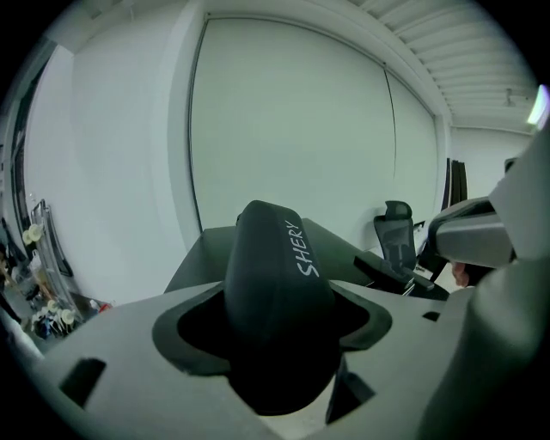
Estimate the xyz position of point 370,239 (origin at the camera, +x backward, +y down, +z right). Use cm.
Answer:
(-117.2, 21.1, 99.3)

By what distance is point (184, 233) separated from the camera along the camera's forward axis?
55.8cm

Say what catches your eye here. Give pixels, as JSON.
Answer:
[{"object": "black slipper", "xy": [275, 293]}]

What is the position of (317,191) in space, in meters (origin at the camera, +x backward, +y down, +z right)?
(-0.883, -0.198, 0.296)

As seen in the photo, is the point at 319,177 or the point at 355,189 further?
the point at 355,189

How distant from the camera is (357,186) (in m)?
0.955

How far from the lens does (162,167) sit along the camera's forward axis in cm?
43.2

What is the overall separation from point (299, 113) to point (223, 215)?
831 mm

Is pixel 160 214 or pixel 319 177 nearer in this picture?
pixel 160 214

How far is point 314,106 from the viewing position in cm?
70.8

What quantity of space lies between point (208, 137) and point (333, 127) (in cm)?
83.6

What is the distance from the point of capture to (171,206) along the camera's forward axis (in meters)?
0.486

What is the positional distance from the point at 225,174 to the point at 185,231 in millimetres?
389

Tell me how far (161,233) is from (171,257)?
0.438ft

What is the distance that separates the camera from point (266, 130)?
27.47 inches

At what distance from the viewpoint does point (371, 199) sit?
1.030 metres

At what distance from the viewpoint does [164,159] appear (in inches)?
16.77

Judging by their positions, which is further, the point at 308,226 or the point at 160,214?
the point at 160,214
